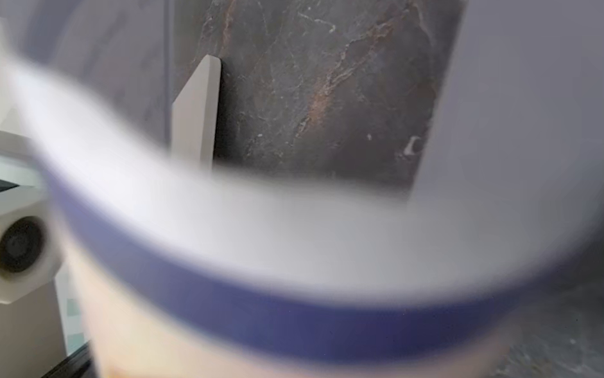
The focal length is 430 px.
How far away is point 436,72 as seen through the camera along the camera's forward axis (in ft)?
0.476

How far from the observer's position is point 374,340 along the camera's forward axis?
0.075 meters

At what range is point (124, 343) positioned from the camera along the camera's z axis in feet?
0.220

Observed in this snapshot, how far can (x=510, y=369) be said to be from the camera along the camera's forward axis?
0.132 metres

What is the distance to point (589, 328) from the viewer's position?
11.6 centimetres

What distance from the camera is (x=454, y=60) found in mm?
139

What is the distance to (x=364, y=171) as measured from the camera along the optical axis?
0.175 m

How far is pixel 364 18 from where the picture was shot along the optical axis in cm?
17.0

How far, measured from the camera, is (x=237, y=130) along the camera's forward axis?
26.6 centimetres
